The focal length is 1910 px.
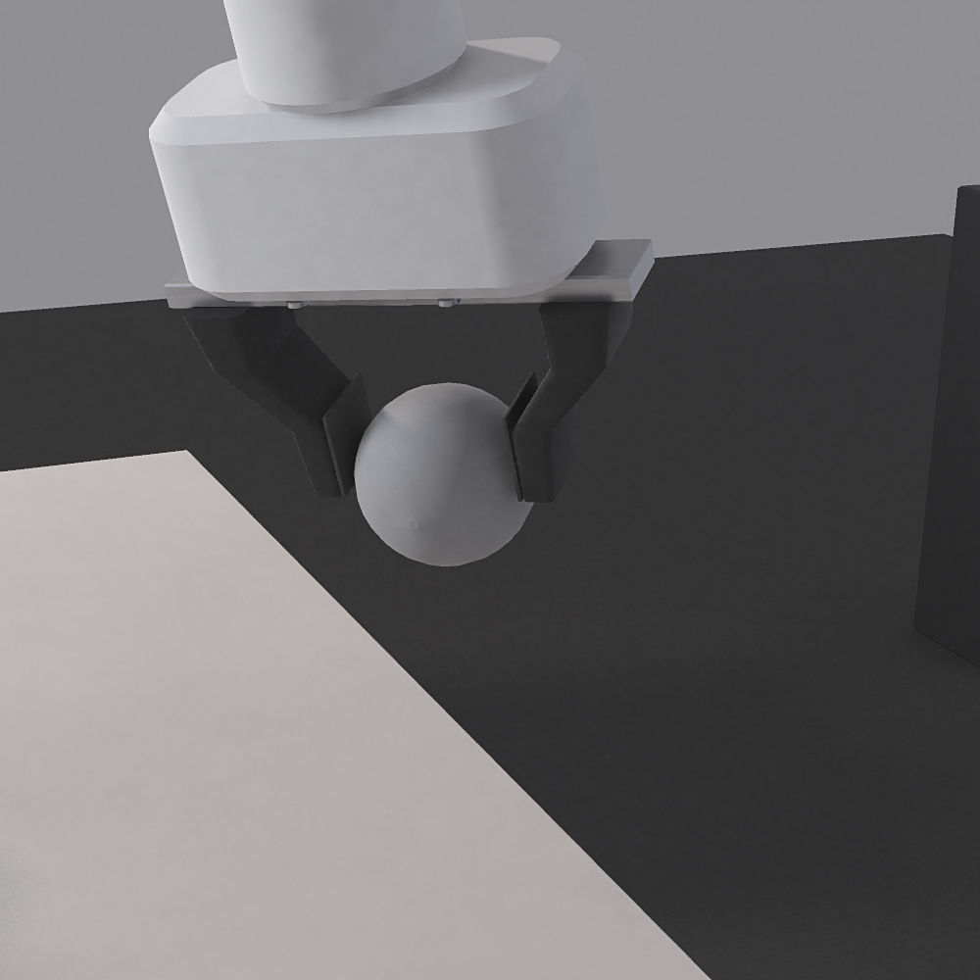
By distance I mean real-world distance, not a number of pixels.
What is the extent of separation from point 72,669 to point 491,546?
390mm

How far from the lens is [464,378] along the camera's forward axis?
4522 mm

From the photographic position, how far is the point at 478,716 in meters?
2.81

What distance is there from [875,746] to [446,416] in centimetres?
242.8

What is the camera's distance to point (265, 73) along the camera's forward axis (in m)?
0.37

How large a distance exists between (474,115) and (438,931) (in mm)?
314

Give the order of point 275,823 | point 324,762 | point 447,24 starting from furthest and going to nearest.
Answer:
point 324,762 → point 275,823 → point 447,24

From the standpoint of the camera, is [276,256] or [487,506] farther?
[487,506]

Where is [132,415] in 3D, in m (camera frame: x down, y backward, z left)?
(-0.165, -4.195, 0.786)

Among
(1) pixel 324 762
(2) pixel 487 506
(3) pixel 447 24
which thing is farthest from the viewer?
(1) pixel 324 762

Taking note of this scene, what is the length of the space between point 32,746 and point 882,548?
293.9 centimetres

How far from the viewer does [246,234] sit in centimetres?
38.7

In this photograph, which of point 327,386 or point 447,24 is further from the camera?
point 327,386

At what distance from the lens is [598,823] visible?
251.7cm

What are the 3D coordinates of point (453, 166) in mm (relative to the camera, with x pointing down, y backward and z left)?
(-62, -364, 7)

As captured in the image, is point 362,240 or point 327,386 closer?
point 362,240

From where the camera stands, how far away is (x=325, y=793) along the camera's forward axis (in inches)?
26.62

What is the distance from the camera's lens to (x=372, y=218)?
1.232 ft

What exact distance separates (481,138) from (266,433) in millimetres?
3759

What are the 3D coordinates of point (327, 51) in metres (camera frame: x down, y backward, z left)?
(-0.083, -0.359, 0.031)

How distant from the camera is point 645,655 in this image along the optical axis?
303.2 cm

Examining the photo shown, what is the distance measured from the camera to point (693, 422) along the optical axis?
13.854 feet
